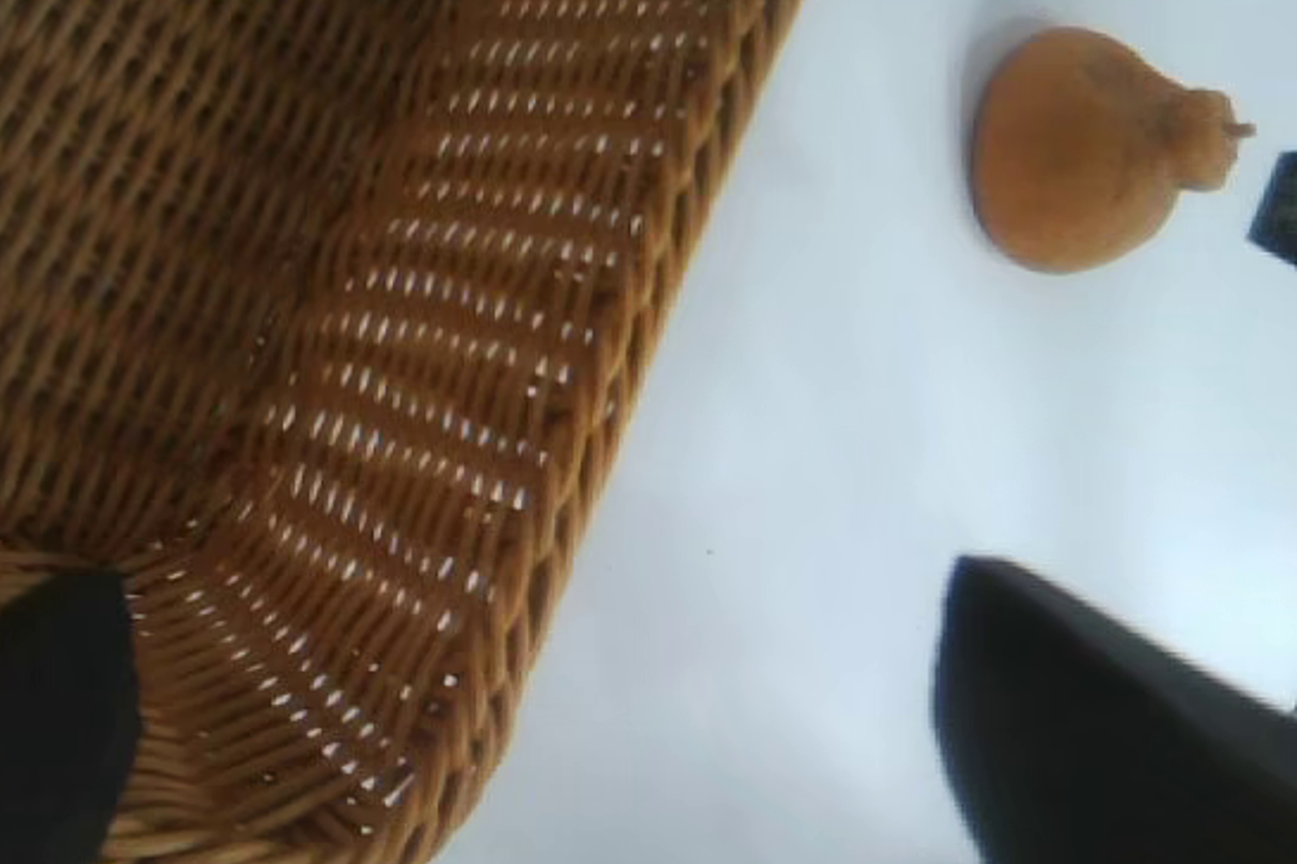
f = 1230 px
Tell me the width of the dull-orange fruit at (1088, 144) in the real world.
6.9 cm
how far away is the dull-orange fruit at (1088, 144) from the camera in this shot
38.2 cm
